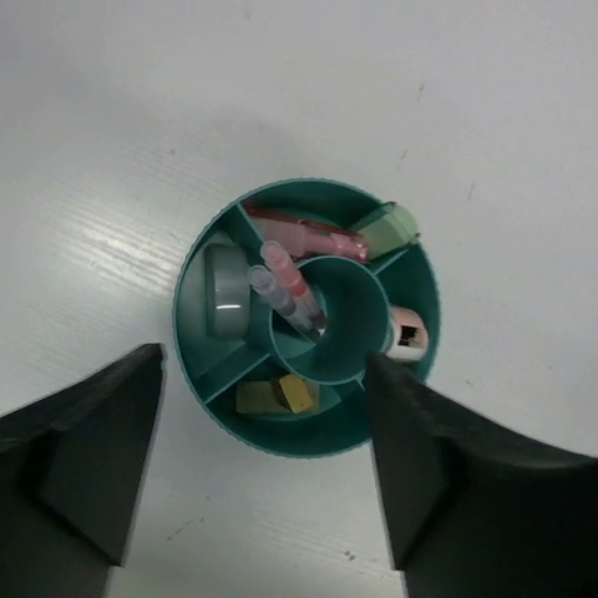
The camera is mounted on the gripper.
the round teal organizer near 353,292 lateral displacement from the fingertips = 0.04 m to the right
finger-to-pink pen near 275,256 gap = 0.05 m
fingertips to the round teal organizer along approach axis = 0.09 m
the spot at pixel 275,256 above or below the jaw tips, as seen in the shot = above
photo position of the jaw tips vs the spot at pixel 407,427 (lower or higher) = higher
